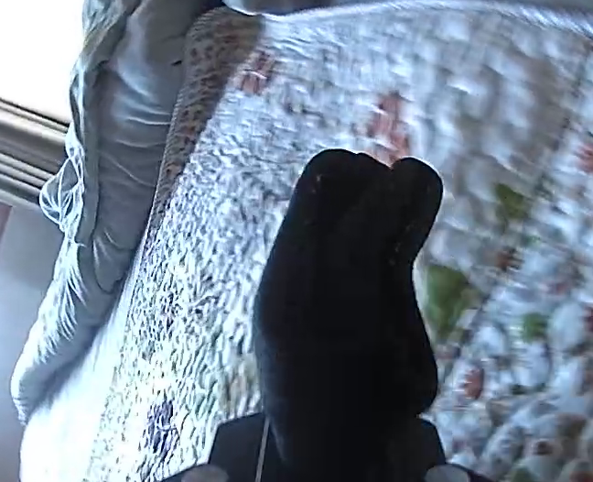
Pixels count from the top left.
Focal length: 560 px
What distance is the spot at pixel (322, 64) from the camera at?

17.5 inches.

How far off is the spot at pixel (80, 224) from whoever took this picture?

40.8 inches.

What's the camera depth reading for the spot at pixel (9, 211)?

84.4 inches.

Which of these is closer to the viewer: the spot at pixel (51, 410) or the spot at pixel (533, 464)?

The spot at pixel (533, 464).

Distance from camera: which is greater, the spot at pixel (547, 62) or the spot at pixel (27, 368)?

The spot at pixel (27, 368).

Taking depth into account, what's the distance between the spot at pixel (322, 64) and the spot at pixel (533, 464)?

14.0 inches.

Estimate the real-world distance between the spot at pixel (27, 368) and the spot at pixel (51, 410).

5.8 inches.

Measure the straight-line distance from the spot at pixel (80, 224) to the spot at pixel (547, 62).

38.3 inches.

